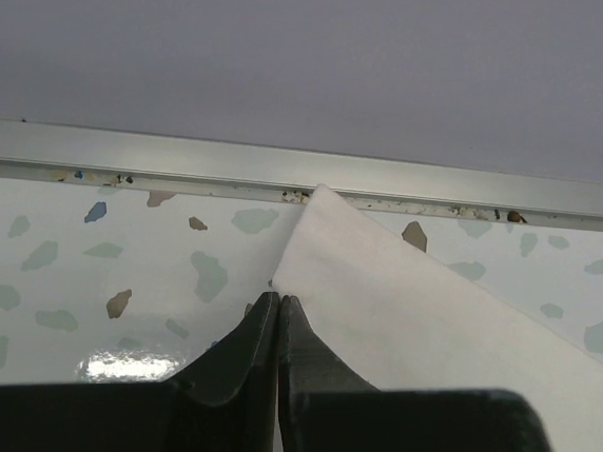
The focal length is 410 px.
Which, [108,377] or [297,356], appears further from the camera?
[108,377]

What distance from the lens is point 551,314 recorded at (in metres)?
0.19

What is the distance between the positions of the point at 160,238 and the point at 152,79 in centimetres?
7.3

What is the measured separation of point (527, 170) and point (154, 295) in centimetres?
20.2

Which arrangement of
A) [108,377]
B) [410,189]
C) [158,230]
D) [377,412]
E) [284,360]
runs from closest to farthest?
[377,412]
[284,360]
[108,377]
[158,230]
[410,189]

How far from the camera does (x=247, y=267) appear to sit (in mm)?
178

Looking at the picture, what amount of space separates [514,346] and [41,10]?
0.808 feet

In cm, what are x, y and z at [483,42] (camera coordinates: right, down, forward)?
(7.8, -7.9, 17.6)

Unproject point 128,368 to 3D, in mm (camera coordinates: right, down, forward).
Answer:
(-68, 56, 159)

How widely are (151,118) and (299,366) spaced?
0.525 ft

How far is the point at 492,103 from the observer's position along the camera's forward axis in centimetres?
19.8

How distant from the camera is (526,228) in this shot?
0.20m

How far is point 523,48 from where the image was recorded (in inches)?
6.99

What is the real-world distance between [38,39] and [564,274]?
26.6 centimetres

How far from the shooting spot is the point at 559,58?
0.594 feet

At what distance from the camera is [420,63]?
185 mm

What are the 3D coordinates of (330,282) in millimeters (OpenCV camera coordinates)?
(12, 24, 176)

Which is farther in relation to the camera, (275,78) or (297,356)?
(275,78)

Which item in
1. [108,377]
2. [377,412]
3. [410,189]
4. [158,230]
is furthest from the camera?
[410,189]

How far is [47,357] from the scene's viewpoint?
0.16 meters

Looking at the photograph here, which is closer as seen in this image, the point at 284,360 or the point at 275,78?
the point at 284,360

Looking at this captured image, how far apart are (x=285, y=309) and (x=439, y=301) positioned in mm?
89

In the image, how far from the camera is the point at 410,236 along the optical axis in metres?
0.19
